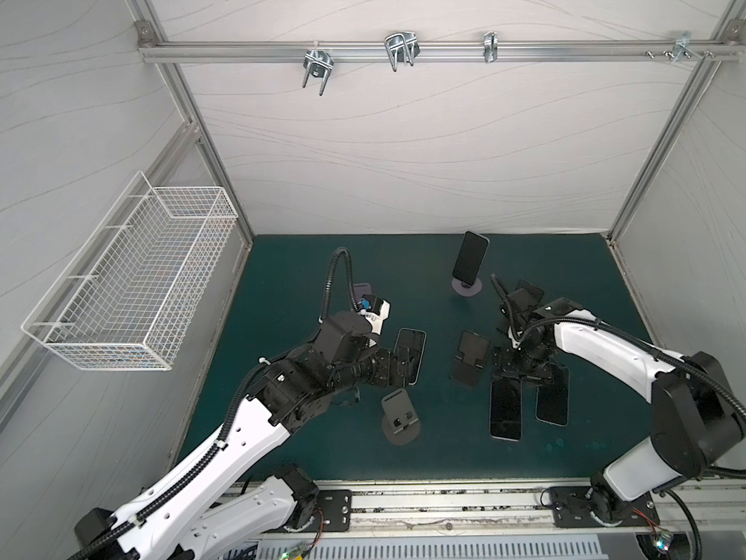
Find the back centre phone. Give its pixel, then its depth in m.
(472, 252), 1.002 m
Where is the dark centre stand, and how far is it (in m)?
(469, 362), 0.915 m
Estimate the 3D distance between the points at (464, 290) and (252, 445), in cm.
75.6
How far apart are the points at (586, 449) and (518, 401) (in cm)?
16.6
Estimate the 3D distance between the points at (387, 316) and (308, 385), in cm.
20.5
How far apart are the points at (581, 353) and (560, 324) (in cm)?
5.3
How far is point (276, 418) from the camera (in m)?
0.46
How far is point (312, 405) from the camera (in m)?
0.48
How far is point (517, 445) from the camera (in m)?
0.84
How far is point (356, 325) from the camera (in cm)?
54.7
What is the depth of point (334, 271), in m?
0.53
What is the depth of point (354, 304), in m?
0.62
